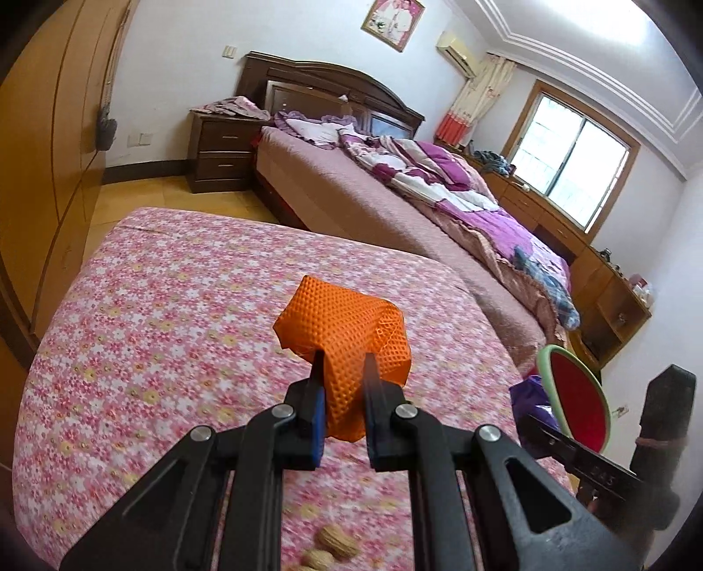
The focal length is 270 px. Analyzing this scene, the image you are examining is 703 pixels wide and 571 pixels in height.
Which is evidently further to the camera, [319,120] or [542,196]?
[542,196]

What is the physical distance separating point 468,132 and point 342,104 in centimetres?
197.3

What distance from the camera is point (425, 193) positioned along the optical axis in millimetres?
1096

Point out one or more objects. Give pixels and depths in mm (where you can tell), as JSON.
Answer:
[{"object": "orange mesh wrapper", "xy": [347, 330]}, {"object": "bed", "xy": [396, 185], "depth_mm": 1191}, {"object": "floral-covered table", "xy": [153, 307], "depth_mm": 205}, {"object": "dark nightstand", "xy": [221, 152], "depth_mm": 1384}]

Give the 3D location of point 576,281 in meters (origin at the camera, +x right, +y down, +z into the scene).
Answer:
(2.395, -0.096, 2.082)

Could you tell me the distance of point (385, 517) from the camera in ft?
0.470

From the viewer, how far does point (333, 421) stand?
9.3cm

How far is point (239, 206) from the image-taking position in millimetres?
1500

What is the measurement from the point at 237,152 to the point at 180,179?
48.7 cm

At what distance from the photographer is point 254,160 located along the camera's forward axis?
155.8cm

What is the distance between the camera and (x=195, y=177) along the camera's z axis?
54.50 inches

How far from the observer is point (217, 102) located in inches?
51.14

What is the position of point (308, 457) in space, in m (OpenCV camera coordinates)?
(-0.011, 0.045, 0.062)

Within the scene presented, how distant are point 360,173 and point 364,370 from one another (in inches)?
52.38

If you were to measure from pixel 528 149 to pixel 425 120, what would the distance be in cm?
147.0

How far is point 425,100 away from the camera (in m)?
2.465

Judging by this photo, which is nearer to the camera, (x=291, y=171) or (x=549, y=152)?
(x=291, y=171)
